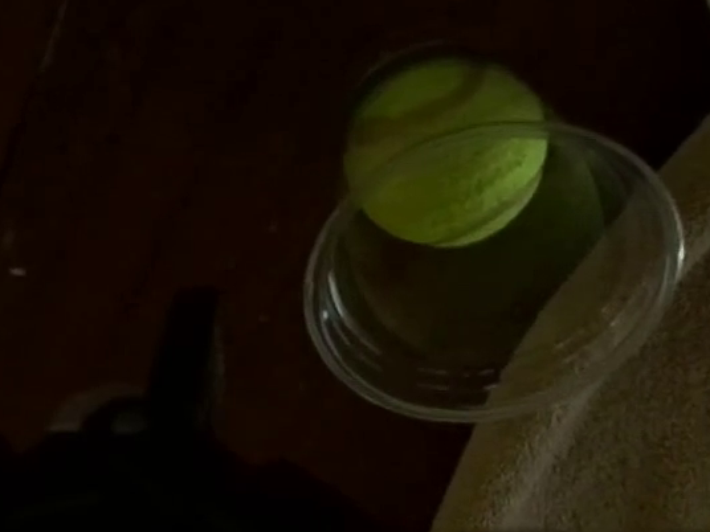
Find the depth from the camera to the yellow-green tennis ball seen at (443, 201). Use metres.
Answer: The estimated depth of the yellow-green tennis ball seen at (443, 201) from the camera is 0.276 metres.
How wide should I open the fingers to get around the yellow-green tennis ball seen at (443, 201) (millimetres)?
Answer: To grasp the yellow-green tennis ball seen at (443, 201), the gripper must open about 57 millimetres.
